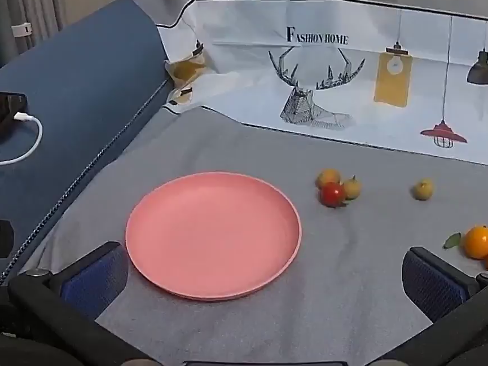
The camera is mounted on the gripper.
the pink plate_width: 199 mm
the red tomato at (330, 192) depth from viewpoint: 538 mm
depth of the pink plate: 486 mm
